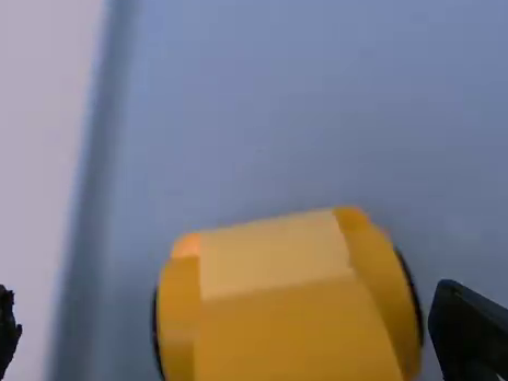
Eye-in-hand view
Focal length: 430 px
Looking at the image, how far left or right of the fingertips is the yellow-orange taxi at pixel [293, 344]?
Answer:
Best guess: 13 millimeters to the right.
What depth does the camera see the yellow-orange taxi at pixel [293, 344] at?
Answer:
I'd say 76 millimeters.
